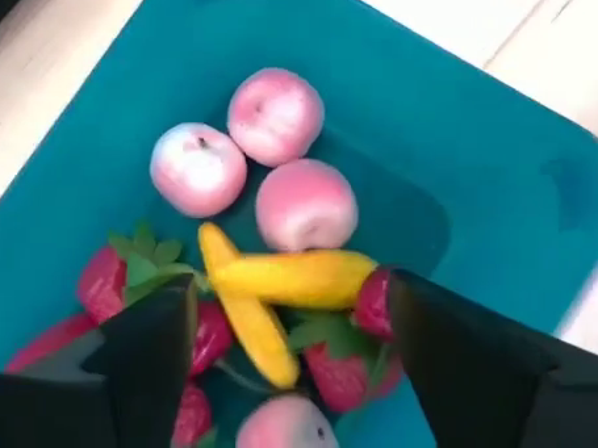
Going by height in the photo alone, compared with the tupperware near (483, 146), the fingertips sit lower.
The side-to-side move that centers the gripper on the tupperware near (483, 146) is 5.8 centimeters to the right.
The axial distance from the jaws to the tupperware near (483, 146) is 2.8 centimeters.
